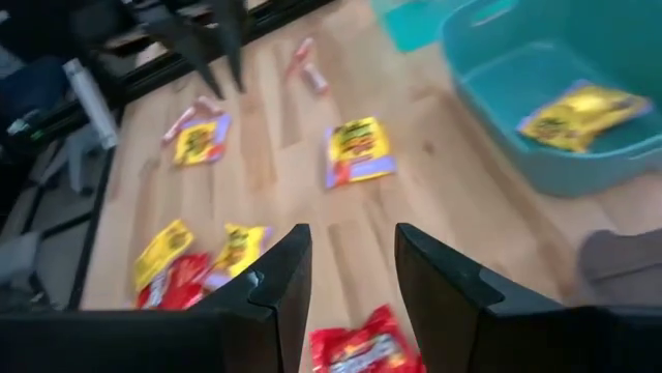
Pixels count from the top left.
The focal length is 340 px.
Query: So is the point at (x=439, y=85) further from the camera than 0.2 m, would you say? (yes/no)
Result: Yes.
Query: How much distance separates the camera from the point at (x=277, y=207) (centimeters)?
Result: 37.5
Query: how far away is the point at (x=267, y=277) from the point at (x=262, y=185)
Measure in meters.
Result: 0.338
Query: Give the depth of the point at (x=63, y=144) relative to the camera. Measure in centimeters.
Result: 231.0
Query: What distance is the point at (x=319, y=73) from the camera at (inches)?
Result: 18.8
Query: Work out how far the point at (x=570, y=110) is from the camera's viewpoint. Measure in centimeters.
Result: 28.1
